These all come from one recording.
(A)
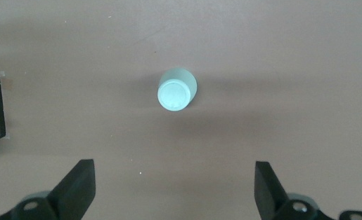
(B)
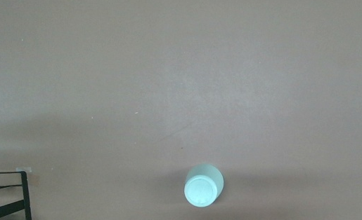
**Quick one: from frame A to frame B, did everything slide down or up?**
down

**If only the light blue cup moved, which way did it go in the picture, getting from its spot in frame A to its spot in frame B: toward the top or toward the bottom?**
toward the bottom

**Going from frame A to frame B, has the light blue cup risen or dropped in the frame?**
dropped

